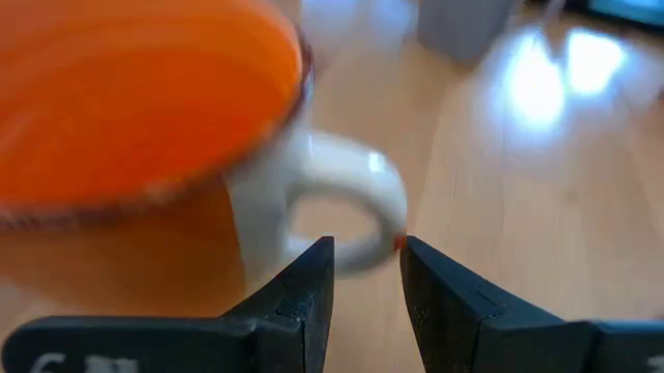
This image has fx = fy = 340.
**Question:** Give me the depth of point (331, 204). Answer in a sentence.
**Answer:** As far as I can tell, point (331, 204) is 18.5 cm from the camera.

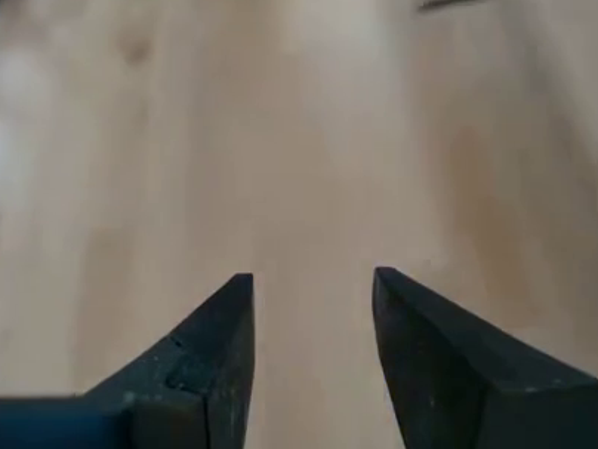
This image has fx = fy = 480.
**Question:** Give me the depth of point (135, 184). Answer in a sentence.
**Answer:** As far as I can tell, point (135, 184) is 41.5 cm from the camera.

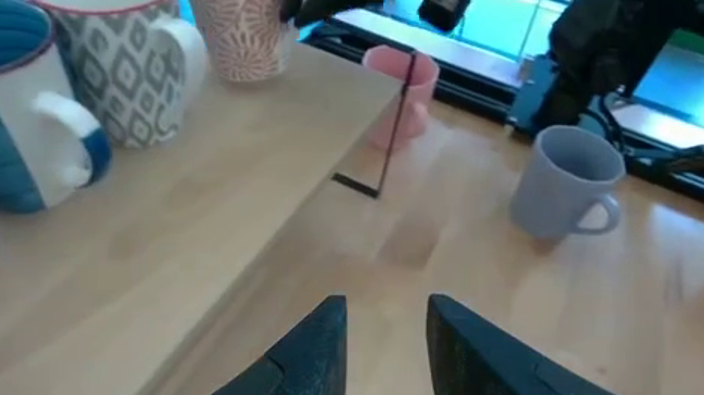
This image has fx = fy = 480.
**Question:** Give me the depth of point (38, 185). Answer in a sentence.
**Answer:** As far as I can tell, point (38, 185) is 26.8 cm from the camera.

